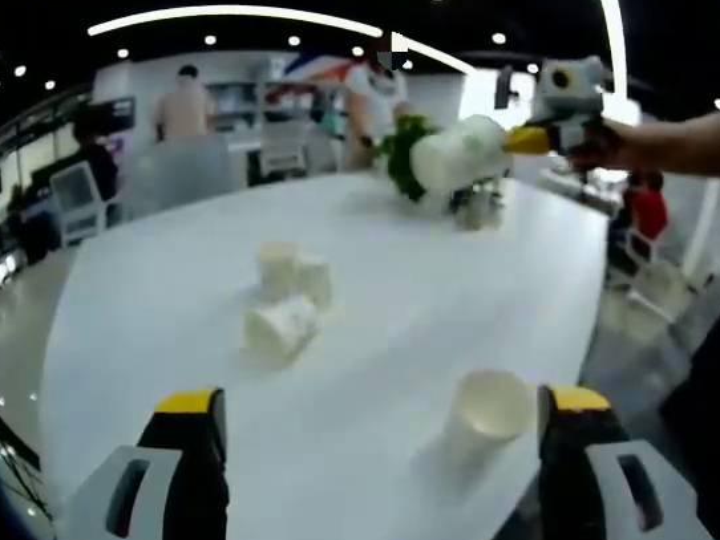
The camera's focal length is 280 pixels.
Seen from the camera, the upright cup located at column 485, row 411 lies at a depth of 0.192 m.
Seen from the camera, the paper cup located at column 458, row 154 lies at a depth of 0.219 m.
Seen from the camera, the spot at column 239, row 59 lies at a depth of 3.642 m.
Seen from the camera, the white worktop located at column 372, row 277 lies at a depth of 0.535 m.
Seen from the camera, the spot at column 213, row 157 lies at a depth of 0.945 m.
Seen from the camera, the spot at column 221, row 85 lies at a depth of 3.683 m.
